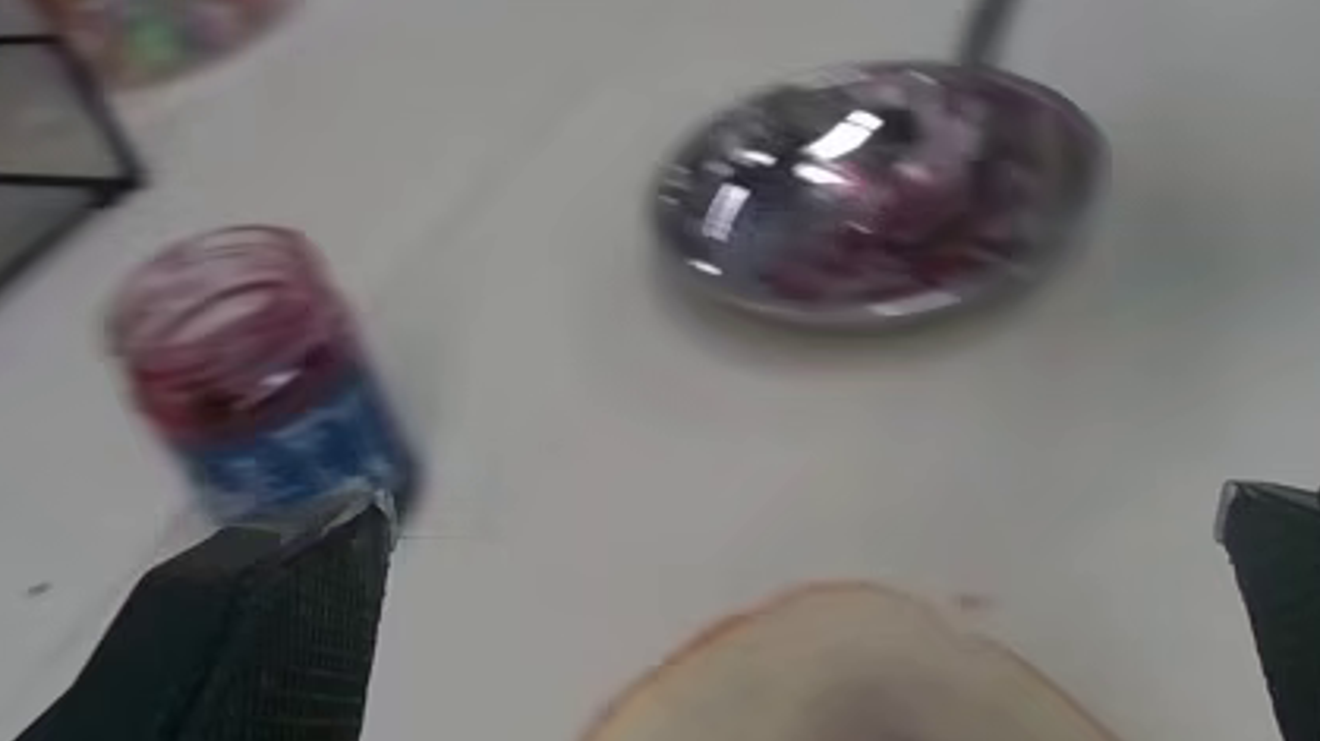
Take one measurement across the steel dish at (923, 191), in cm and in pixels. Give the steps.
Real size ~ 13.7 cm
Opposite edges: (653, 211), (1102, 179)
Apparent size = sqrt((1102 - 653)**2 + (211 - 179)**2) = 450 px
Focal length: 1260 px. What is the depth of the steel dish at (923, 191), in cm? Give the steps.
Depth = focal length * real size / apparent size = 1260 * 13.7 / 450 = 38.4 cm
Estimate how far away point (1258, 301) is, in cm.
34.7
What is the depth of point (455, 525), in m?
0.347
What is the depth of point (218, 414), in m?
0.305
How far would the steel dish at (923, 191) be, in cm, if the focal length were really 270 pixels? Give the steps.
Depth = focal length * real size / apparent size = 270 * 13.7 / 450 = 8.2 cm
